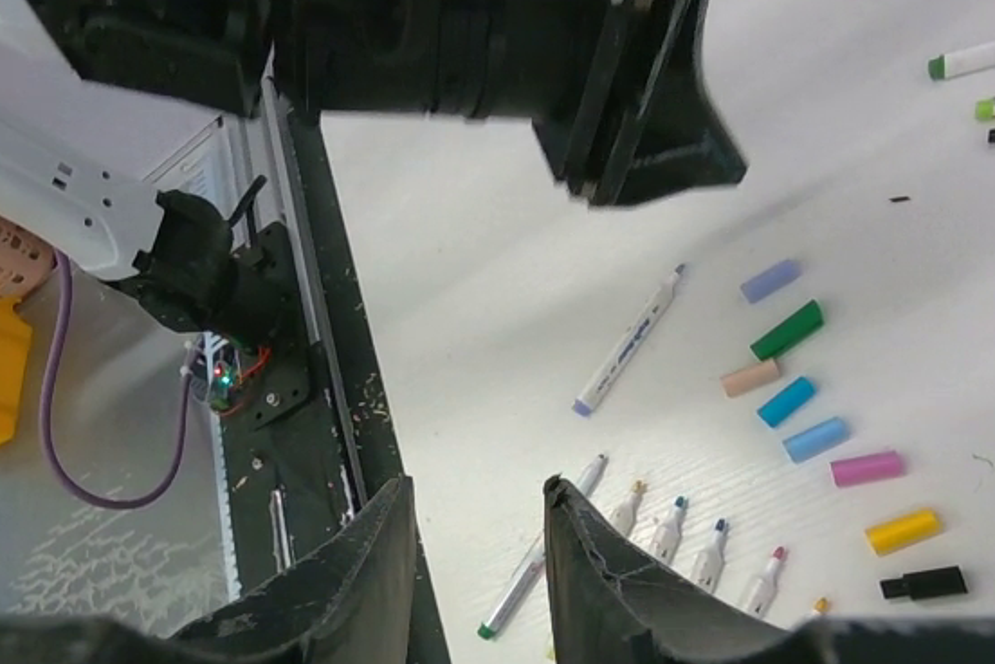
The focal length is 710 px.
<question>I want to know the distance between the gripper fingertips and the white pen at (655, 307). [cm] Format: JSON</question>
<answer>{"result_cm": 31.3}</answer>
